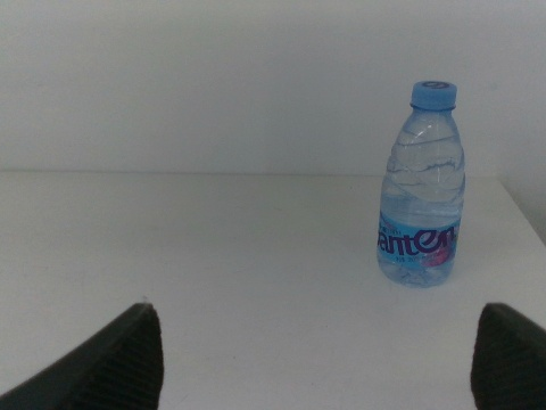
the surface at (x=256, y=96) distance to camera: 0.608 metres
the surface at (x=255, y=359) distance from the surface at (x=256, y=96): 0.336 metres
lens-to-surface at (x=187, y=242) distance: 0.515 metres
distance from camera to the surface at (x=238, y=372): 0.361 metres
deeper object, the surface at (x=255, y=359) vs the surface at (x=429, y=30): the surface at (x=429, y=30)
camera-to-surface at (x=353, y=371) distance: 0.361 metres
